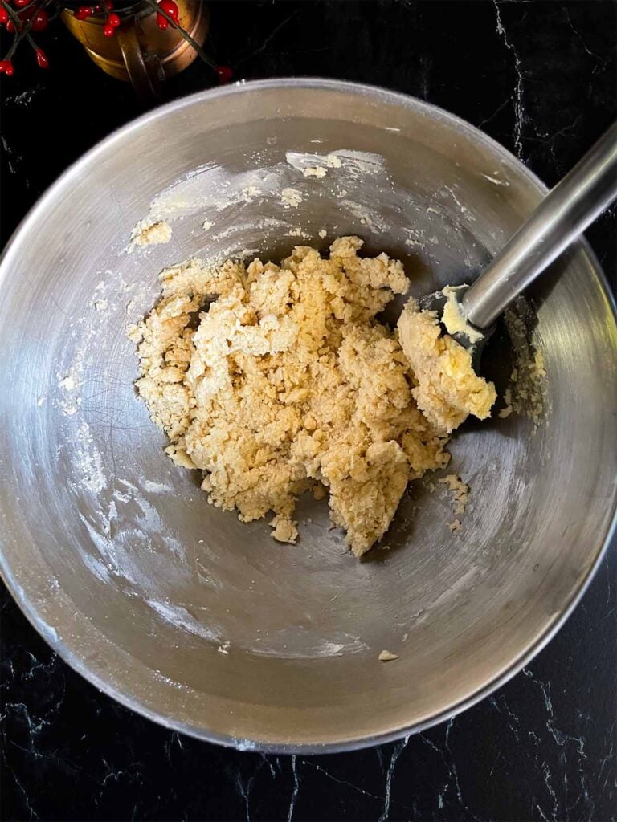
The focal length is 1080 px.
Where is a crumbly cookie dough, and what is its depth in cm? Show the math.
Pixel: (295, 387)
Edges: (161, 299), (433, 469)
Size in pixels = √((433 − 161)² + (469 − 299)²) = 321 px
True size ≈ 14.5 cm
Depth = focal length × true size ÷ size in pixels = 1080 × 14.5 ÷ 321 = 48.8 cm
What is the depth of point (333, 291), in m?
0.485
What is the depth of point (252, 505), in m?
0.492
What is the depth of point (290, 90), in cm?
43.3
